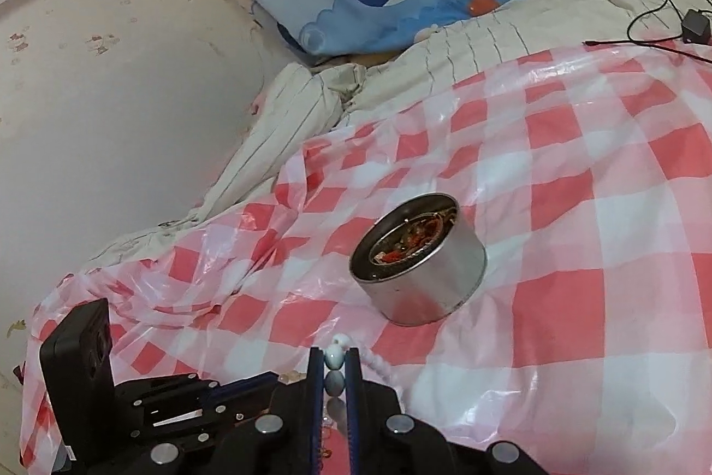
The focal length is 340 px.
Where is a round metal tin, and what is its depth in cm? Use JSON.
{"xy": [421, 267], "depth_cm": 20.8}
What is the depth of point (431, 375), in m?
0.189
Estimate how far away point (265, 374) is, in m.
0.235
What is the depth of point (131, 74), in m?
0.848
